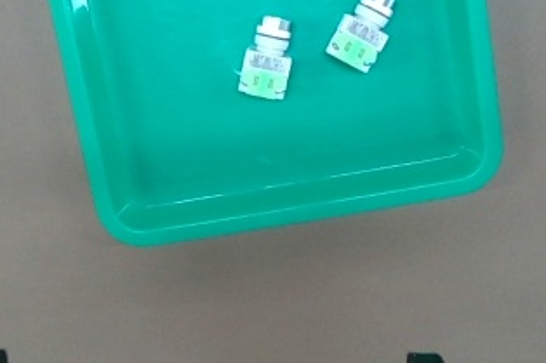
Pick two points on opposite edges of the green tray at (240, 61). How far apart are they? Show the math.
Actual span ~ 33.0 cm
Opposite edges: (70, 92), (486, 18)
Span in the image = sqrt((486 - 70)**2 + (92 - 18)**2) = 423 px
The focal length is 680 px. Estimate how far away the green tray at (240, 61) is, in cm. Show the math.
Depth = focal length * actual span / span in the image = 680 * 33.0 / 423 = 53.0 cm
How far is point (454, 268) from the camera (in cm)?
58.2
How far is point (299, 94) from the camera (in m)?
0.559
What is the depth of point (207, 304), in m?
0.592
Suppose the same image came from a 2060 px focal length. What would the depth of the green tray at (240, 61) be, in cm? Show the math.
Depth = focal length * actual span / span in the image = 2060 * 33.0 / 423 = 160.7 cm
